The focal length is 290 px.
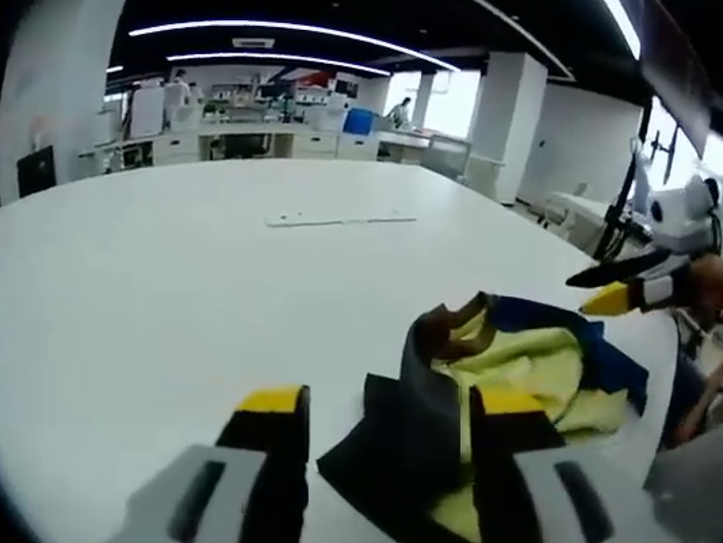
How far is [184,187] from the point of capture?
1.942 feet

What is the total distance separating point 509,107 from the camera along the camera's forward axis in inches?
135.59

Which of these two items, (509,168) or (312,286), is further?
(509,168)

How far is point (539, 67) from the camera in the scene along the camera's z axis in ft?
10.068

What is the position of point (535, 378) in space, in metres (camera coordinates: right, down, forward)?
(0.167, 0.106, 0.227)

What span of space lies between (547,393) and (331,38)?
265.96 inches

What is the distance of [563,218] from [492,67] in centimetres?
305.4

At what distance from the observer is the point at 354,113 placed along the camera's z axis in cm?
238.9

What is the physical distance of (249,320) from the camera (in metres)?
0.265

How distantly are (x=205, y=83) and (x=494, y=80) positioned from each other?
6152 mm

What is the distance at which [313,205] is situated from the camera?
22.10 inches

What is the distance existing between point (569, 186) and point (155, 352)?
17.534ft

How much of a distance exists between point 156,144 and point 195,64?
5.331 m

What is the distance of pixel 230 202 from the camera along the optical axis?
20.79 inches

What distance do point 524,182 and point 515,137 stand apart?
1220mm

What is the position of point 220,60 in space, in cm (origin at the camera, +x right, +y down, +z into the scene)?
(-343.7, -484.8, 469.8)

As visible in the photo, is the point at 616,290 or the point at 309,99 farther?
the point at 309,99

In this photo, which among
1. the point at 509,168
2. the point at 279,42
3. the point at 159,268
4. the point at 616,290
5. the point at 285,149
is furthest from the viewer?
the point at 279,42

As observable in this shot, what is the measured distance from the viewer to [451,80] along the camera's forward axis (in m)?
5.129

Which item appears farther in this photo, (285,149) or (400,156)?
(400,156)

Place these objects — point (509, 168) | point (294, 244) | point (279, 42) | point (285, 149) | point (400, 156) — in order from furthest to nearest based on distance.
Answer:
point (279, 42)
point (509, 168)
point (400, 156)
point (285, 149)
point (294, 244)

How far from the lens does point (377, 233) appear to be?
48.8cm

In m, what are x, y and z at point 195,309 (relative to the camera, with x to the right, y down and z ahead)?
(-0.174, 0.039, 0.262)
